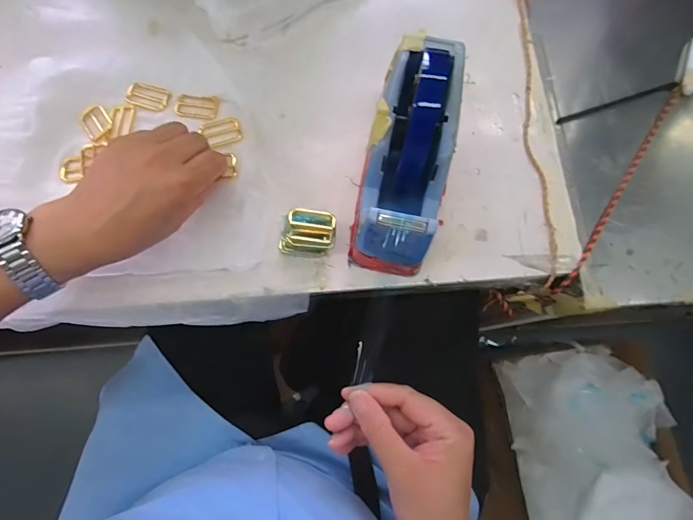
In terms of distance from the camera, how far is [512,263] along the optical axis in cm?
39.9

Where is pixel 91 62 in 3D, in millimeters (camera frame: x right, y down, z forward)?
(-286, -220, 418)

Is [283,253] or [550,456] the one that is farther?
[550,456]

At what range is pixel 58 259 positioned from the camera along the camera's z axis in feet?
0.947

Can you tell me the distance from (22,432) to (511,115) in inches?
55.00

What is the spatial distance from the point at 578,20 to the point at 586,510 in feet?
2.956

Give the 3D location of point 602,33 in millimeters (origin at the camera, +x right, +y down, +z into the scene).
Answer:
(484, -431, 772)

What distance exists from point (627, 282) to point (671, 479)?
0.586 meters

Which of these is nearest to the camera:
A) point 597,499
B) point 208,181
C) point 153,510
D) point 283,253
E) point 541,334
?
point 153,510

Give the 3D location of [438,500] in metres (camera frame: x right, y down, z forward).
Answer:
(0.065, 0.172, 0.273)

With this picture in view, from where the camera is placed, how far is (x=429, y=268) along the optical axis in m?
0.395

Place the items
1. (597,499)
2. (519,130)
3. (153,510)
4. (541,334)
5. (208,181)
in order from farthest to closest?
1. (541,334)
2. (597,499)
3. (519,130)
4. (208,181)
5. (153,510)

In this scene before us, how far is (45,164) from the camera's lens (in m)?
0.390

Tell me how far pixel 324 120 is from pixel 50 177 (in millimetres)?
300

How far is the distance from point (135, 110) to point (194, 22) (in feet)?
0.431

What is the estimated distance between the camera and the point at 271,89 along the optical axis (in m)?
0.437

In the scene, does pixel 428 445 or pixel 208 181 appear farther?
pixel 208 181

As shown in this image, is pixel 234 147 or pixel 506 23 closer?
pixel 234 147

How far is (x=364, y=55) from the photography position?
0.466m

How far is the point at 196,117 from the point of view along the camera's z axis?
16.54 inches

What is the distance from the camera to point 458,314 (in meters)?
0.530

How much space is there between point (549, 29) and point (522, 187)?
2.136 feet

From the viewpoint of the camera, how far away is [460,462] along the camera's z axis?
0.285 metres
